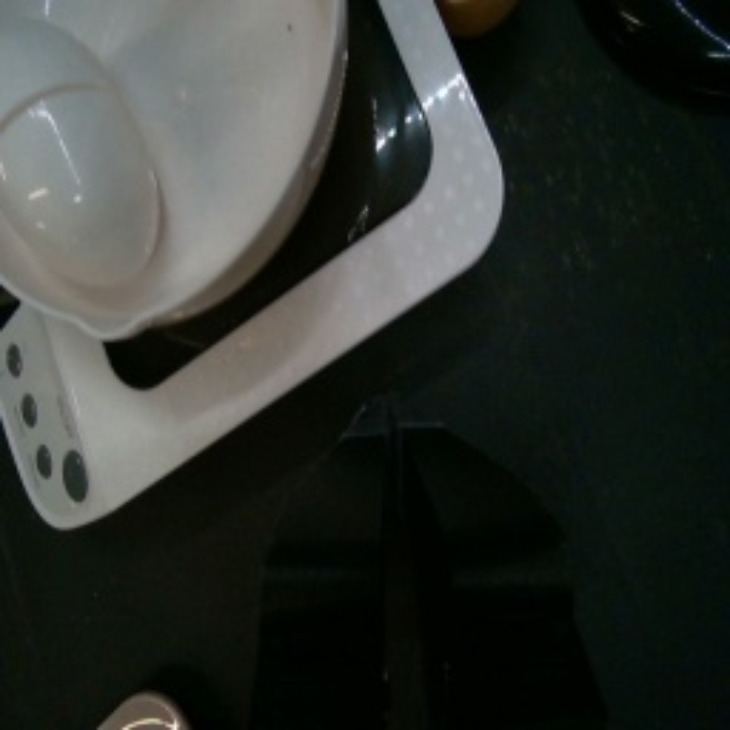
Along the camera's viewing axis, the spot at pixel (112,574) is 17.6 centimetres out.
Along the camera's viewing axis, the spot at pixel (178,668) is 16.8 centimetres out.
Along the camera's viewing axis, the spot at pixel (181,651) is 16.8 centimetres out.
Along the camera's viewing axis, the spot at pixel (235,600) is 16.6 centimetres out.
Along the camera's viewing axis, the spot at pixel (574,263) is 15.6 centimetres out.
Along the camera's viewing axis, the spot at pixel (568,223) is 15.8 centimetres out.
